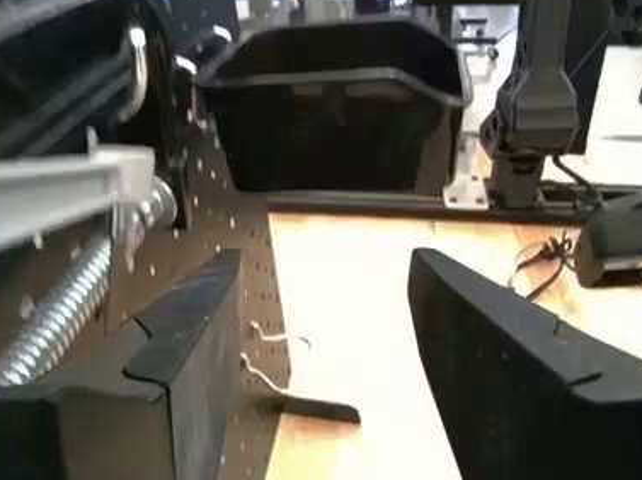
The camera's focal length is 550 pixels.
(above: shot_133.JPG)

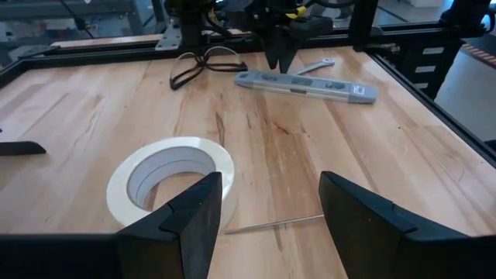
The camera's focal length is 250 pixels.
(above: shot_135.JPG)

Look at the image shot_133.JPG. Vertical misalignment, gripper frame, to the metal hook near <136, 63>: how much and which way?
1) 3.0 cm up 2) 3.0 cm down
1
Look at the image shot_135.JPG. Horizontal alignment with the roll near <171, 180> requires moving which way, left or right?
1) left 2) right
1
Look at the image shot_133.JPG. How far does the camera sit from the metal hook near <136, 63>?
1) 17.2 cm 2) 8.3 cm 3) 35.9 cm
1
